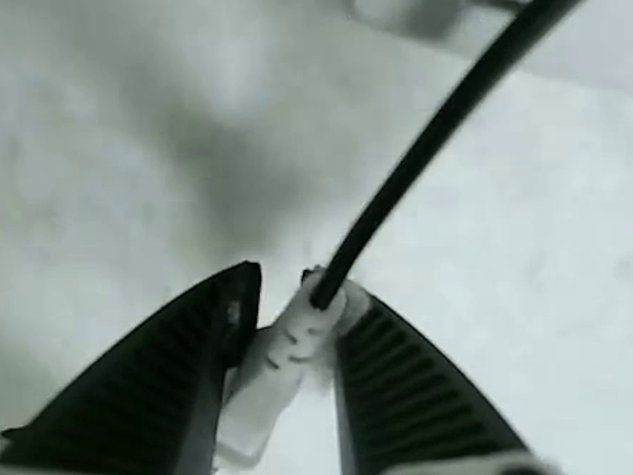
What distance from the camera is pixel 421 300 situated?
5.43 inches

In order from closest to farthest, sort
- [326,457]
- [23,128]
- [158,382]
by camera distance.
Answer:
[158,382], [23,128], [326,457]

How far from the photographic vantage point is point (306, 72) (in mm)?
106

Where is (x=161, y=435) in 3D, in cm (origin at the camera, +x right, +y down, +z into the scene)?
(-2.1, 2.6, 8.8)

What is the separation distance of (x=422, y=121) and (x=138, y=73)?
0.163ft

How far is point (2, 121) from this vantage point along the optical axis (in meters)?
0.123

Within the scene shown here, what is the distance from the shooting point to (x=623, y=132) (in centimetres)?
10.4

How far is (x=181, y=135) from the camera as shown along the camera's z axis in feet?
0.389

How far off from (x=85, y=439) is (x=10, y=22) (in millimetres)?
70

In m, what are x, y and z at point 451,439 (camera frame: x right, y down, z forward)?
(0.018, 0.027, 0.089)

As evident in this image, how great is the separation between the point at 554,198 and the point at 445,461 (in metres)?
0.053

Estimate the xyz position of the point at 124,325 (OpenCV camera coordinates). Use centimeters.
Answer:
(-4.7, 2.1, 16.1)

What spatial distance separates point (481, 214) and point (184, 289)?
0.226 ft

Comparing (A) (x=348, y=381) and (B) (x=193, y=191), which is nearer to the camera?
(A) (x=348, y=381)

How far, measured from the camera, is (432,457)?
0.282 ft

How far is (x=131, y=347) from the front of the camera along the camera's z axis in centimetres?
10.4

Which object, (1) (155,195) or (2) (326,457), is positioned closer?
(1) (155,195)

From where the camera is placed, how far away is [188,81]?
110mm

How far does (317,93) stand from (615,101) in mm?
47

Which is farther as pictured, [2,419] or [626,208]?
[2,419]

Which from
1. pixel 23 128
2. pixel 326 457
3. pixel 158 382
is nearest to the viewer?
pixel 158 382

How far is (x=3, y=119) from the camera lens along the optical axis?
0.123 meters

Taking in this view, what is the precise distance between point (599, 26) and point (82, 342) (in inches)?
5.59
